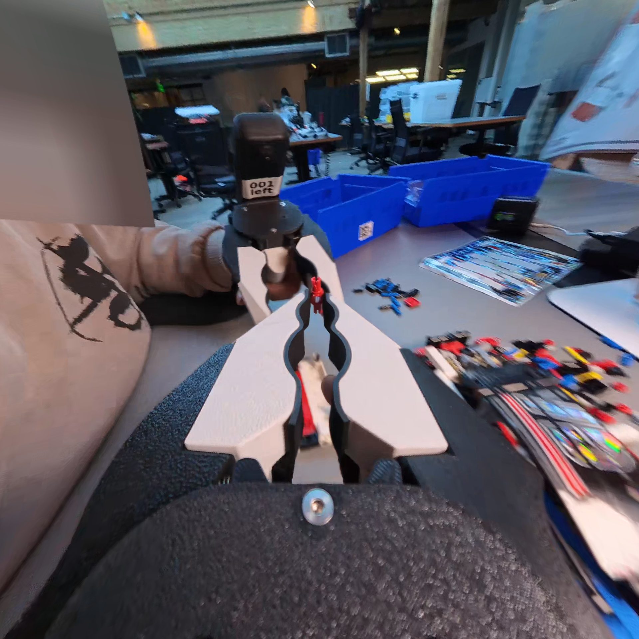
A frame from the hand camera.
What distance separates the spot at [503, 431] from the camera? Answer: 169 millimeters.
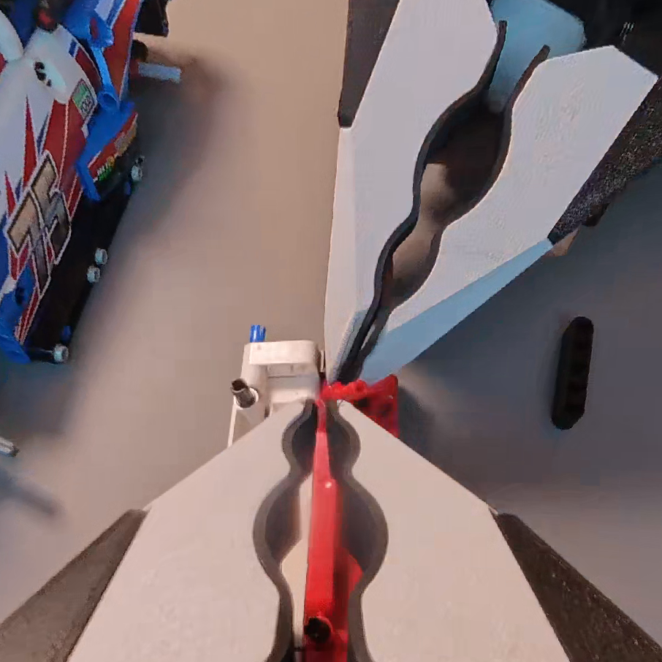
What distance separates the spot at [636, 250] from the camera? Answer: 231 millimeters.
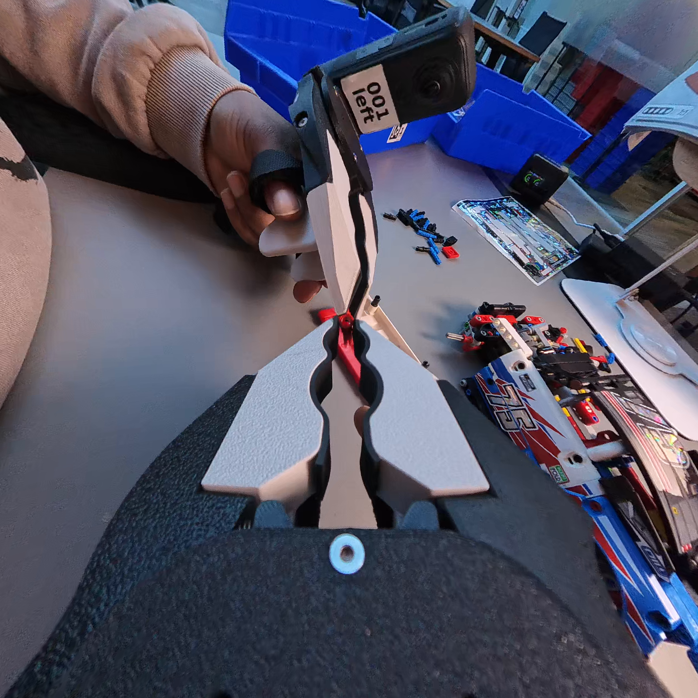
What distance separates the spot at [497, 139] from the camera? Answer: 531 millimeters.
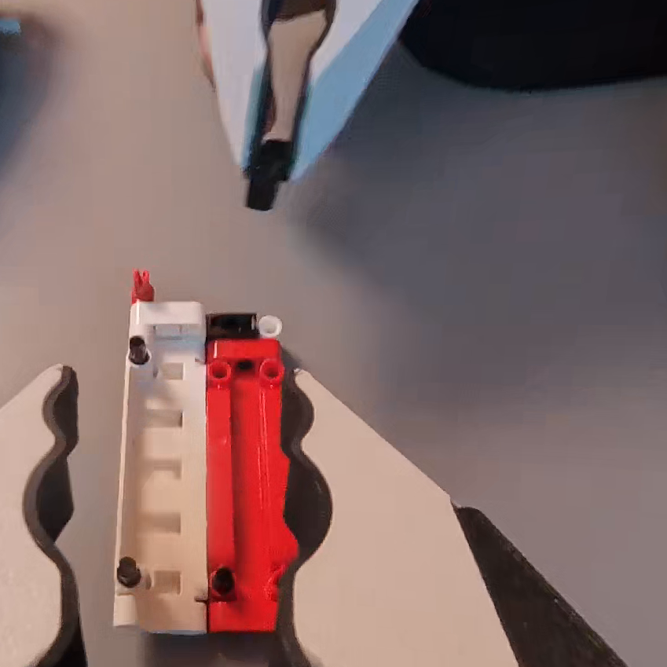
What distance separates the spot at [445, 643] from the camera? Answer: 73 millimeters.
